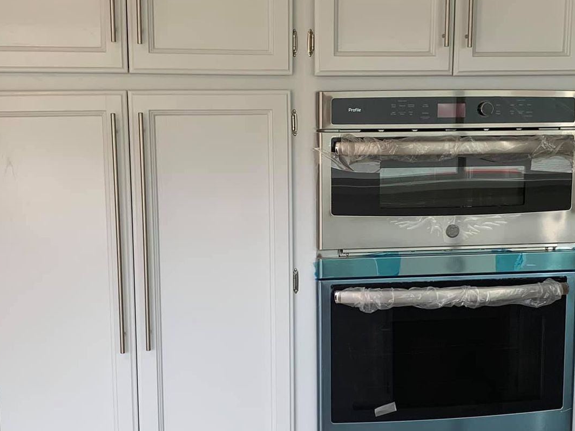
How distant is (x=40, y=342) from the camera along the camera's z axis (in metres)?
2.01

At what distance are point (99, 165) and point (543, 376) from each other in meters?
1.41

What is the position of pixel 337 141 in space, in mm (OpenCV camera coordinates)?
(136, -203, 2020)

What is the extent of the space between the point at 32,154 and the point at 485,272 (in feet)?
4.19

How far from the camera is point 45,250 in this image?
1.99m

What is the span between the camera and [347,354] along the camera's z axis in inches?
82.1

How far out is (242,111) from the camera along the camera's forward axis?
200cm

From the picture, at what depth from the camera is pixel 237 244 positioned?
204 centimetres

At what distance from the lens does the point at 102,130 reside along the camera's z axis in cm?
195

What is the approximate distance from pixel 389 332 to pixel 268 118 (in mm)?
690

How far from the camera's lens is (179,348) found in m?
2.05

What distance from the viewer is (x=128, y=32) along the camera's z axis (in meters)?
1.93

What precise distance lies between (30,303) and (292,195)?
0.76 m

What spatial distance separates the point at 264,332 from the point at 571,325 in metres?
0.91

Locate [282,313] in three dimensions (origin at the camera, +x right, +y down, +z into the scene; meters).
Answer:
(-0.01, 0.27, 2.07)

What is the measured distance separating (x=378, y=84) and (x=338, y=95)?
0.13 meters

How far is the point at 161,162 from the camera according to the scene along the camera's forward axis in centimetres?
199

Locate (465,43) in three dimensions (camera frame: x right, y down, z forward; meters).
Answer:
(0.49, -0.48, 2.04)
